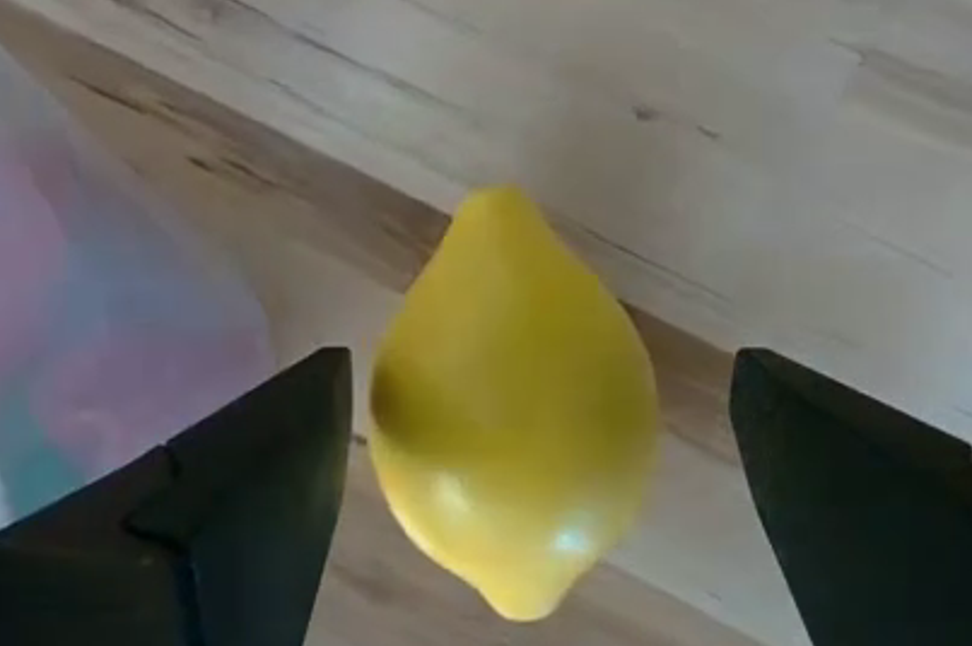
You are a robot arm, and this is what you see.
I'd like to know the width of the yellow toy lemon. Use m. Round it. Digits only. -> 0.04
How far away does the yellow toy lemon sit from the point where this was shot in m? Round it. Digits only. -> 0.10
